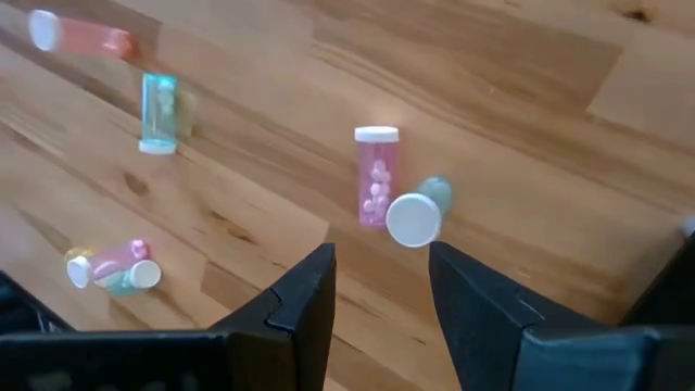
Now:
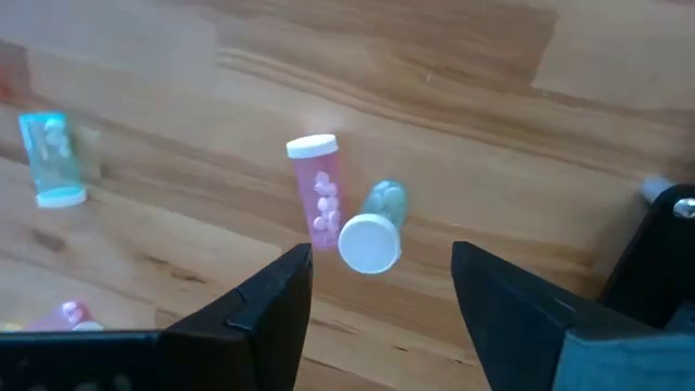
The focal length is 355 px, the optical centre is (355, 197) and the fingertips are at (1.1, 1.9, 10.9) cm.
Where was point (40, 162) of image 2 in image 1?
[147, 115]
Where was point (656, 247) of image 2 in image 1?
[685, 279]
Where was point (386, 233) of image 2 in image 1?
[431, 211]
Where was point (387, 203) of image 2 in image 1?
[433, 195]
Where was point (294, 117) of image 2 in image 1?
[366, 109]
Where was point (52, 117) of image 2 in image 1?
[166, 80]
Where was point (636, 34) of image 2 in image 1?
out of view
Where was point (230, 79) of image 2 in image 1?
[319, 70]
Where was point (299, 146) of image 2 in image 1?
[365, 132]
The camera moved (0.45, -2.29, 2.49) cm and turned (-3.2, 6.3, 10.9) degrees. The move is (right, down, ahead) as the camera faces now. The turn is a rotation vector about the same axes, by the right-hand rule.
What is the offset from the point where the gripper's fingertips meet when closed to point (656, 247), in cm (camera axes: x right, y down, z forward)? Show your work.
Match in image 1: (685, 279)
Lens distortion: small
Without the rotation = (685, 279) rotated by (3.2, -6.3, -10.9) degrees = (624, 198)
Parallax in y = 198 - 247 = -49 px
Pixels from centre = 198 - 197 = 1 px
Depth = (focal length * move down - pixels from centre * move ahead) / parallax = (355 * (-2.29) - 1 * 2.49) / (-49) = (-812.95 - 2.49) / (-49) = -815.44 / (-49) = 16.6 cm
Right of the camera ~ 14.3 cm
Down from the camera ~ 2.4 cm
Offset = (right, down, depth) - fingertips = (14.3, 2.4, 16.6) - (1.1, 1.9, 10.9) = (13.2, 0.5, 5.7) cm
Between the fingers? no
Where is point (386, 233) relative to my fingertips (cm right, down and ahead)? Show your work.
Match in image 1: (431, 211)
Lens distortion: small
Without the rotation = (431, 211) rotated by (3.2, -6.3, -10.9) degrees = (391, 180)
Parallax in y = 180 - 233 = -53 px
Pixels from centre = 180 - 197 = -17 px
Depth = (focal length * move down - pixels from centre * move ahead) / parallax = (355 * (-2.29) - (-17) * 2.49) / (-53) = (-812.95 - (-42.33)) / (-53) = -770.62 / (-53) = 14.5 cm
Right of the camera = (x - centre x) * depth / focal length = (386 - 355) * 14.5 / 355 = 1.3 cm
Down from the camera = (y - centre y) * depth / focal length = (233 - 197) * 14.5 / 355 = 1.5 cm
Offset = (right, down, depth) - fingertips = (1.3, 1.5, 14.5) - (1.1, 1.9, 10.9) = (0.2, -0.4, 3.6) cm
Between the fingers? no
